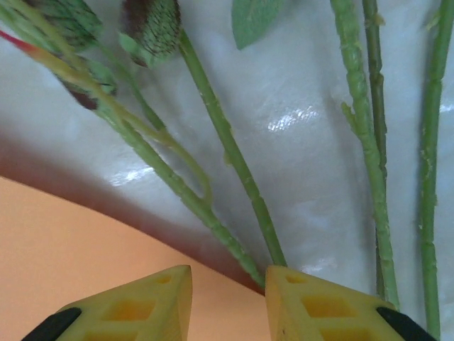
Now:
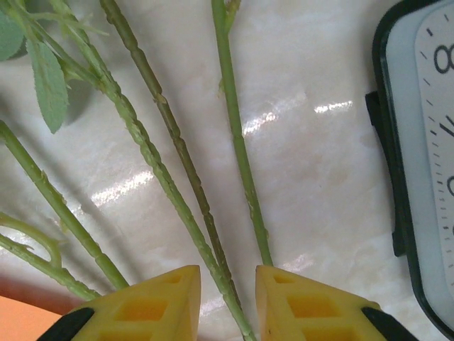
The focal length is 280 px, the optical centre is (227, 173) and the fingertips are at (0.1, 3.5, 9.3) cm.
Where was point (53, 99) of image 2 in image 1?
[260, 5]
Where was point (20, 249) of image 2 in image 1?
[178, 178]
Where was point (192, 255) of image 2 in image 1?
[343, 215]
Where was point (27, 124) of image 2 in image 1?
[204, 40]
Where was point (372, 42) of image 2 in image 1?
out of view
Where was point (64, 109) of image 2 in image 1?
[273, 17]
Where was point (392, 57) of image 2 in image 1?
out of view
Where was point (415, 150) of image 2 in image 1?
out of view
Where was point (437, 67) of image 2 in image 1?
out of view
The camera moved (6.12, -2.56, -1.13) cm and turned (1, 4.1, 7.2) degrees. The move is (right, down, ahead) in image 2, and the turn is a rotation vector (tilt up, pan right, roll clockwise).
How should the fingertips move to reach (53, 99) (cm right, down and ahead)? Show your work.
Match in image 1: (260, 5)
Lens distortion: small
With the camera's turn undone = (260, 5) rotated by (-1, -4.1, -7.2) degrees = (219, 11)
Shift in x = 219 - 53 = 166 px
Pixels from centre = 219 - 227 = -8 px
Depth = (focal length × move right - pixels from centre × move ahead) / shift = (280 × 6.12 - (-8) × (-1.13)) / 166 = (1713.6 - 9.04) / 166 = 1704.56 / 166 = 10.3 cm
Right of the camera = (x - centre x) × depth / focal length = (53 - 227) × 10.3 / 280 = -6.4 cm
Down from the camera = (y - centre y) × depth / focal length = (99 - 173) × 10.3 / 280 = -2.7 cm
From the fingertips = (right, down, depth) - fingertips = (-6.4, -2.7, 10.3) - (0.1, 3.5, 9.3) = (-6.5, -6.2, 1.0) cm
Between the fingers? no
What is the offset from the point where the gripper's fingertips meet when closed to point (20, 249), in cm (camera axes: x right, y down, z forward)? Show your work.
Match in image 1: (178, 178)
Lens distortion: small
With the camera's turn undone = (178, 178) rotated by (-1, -4.1, -7.2) degrees = (158, 190)
Shift in x = 158 - 20 = 138 px
Pixels from centre = 158 - 227 = -69 px
Depth = (focal length × move right - pixels from centre × move ahead) / shift = (280 × 6.12 - (-69) × (-1.13)) / 138 = (1713.6 - 77.97) / 138 = 1635.63 / 138 = 11.9 cm
Right of the camera ≈ -9.0 cm
Down from the camera ≈ 3.2 cm
From the fingertips = (right, down, depth) - fingertips = (-9.0, 3.2, 11.9) - (0.1, 3.5, 9.3) = (-9.1, -0.3, 2.6) cm
Between the fingers? no
